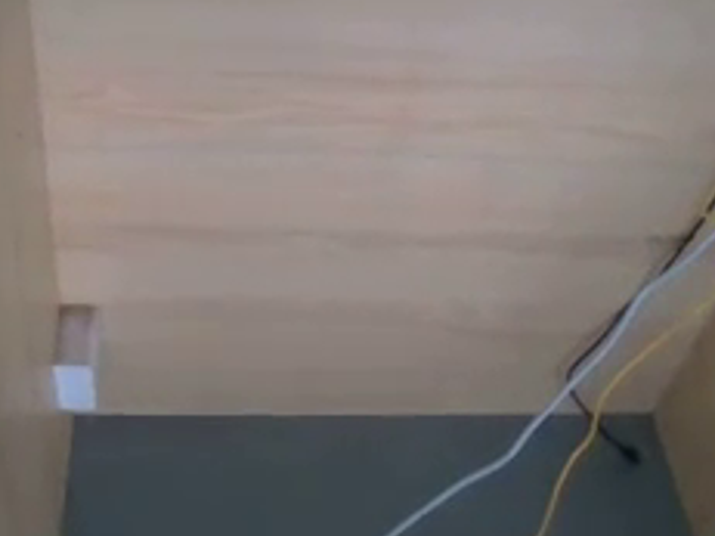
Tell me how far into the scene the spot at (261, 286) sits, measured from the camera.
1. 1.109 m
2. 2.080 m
1.
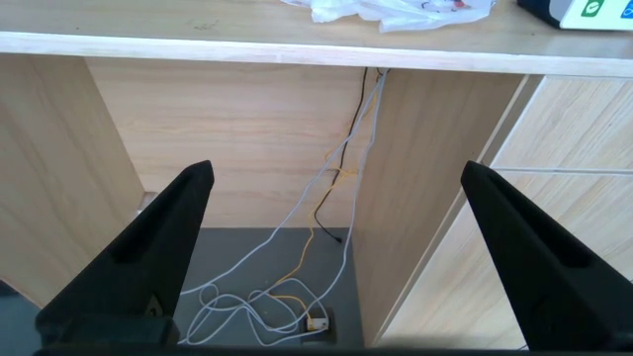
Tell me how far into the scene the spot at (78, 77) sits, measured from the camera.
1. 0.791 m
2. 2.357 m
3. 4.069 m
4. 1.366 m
1.
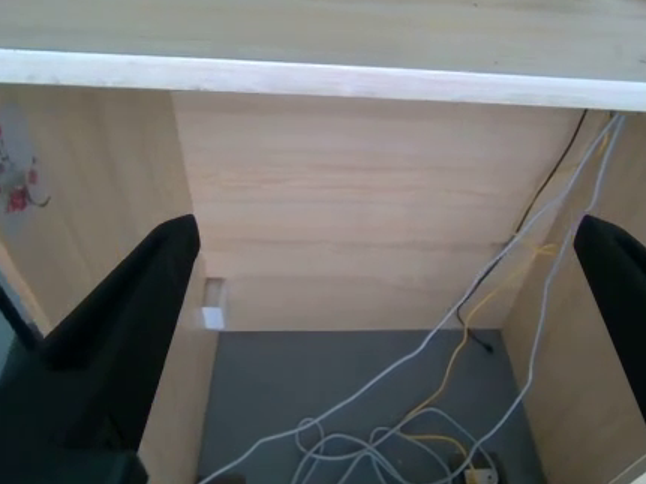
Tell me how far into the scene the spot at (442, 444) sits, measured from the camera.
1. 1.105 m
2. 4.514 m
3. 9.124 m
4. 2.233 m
1.
